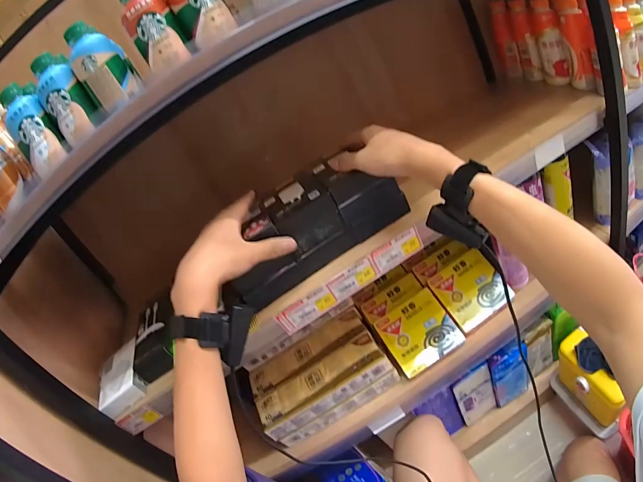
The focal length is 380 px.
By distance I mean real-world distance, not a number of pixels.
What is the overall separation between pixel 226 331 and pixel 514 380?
746 mm

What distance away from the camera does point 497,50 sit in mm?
754

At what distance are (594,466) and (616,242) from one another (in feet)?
1.623

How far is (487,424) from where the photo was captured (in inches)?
32.66

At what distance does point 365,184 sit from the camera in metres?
0.496

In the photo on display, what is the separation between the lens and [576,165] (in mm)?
740

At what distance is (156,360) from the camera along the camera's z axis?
1.649 ft

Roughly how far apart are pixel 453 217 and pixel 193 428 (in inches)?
13.93

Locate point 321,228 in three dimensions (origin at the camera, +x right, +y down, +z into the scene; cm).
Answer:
(0.0, -1.6, 49.6)

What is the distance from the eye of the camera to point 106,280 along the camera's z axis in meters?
0.732

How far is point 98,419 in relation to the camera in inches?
18.24

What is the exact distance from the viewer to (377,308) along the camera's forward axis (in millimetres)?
773

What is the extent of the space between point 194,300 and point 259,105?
48.4 centimetres

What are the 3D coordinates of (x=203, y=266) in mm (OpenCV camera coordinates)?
(-123, 24, 379)

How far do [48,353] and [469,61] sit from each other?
1.009 meters

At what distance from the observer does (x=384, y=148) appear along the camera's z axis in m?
0.425

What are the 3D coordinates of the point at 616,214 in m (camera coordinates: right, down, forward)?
(0.613, -0.076, 0.610)
